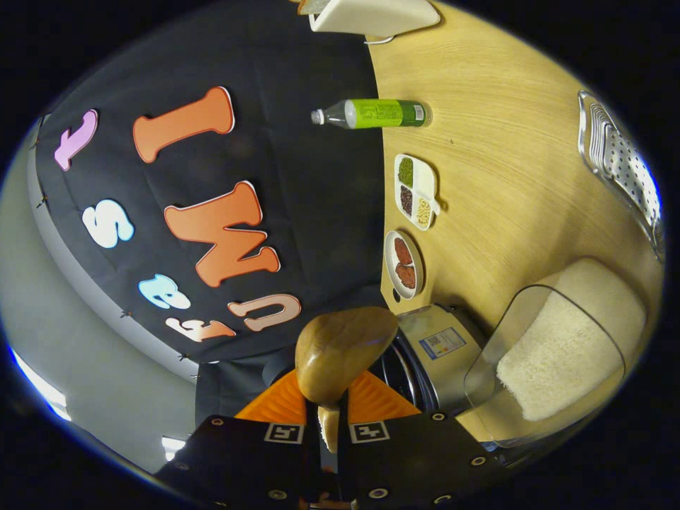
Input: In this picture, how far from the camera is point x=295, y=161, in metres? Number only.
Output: 0.565
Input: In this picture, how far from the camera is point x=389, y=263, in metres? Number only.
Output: 0.719
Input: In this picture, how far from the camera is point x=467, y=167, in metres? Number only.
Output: 0.293
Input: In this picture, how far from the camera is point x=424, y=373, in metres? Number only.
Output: 0.245
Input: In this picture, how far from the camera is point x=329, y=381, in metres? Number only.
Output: 0.083
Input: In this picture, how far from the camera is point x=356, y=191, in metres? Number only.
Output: 0.674
